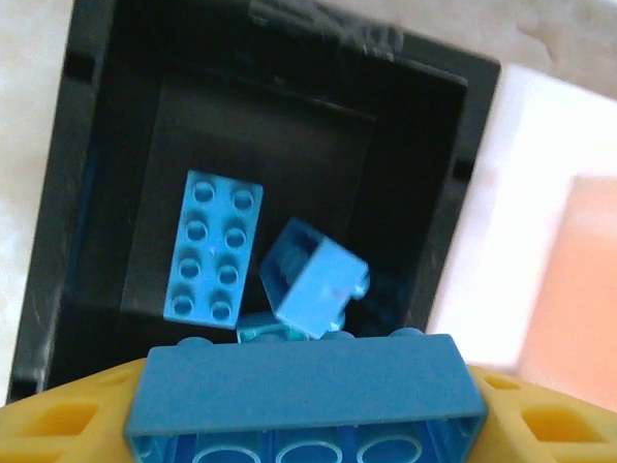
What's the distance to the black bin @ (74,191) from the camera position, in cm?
10.7 cm
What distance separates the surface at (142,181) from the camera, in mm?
178 mm
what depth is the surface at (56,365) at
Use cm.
11.7 cm
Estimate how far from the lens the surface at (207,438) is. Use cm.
7.3 cm
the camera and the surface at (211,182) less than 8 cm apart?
No
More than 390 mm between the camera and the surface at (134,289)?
No
